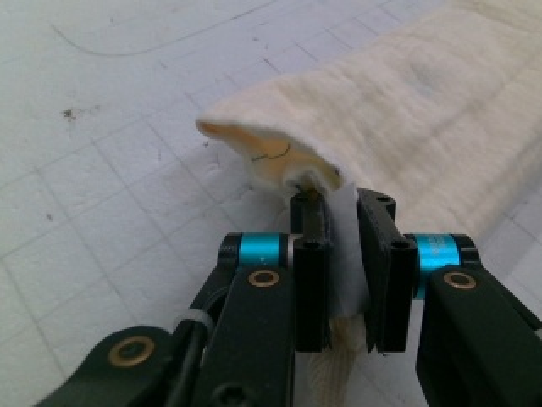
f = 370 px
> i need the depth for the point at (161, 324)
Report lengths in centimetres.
10.7
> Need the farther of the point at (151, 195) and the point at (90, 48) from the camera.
point at (90, 48)
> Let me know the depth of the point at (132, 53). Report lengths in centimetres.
16.4
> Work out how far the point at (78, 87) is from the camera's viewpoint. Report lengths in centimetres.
15.2
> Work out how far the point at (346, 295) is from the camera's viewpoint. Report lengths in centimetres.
8.7
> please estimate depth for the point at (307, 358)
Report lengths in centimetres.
8.5
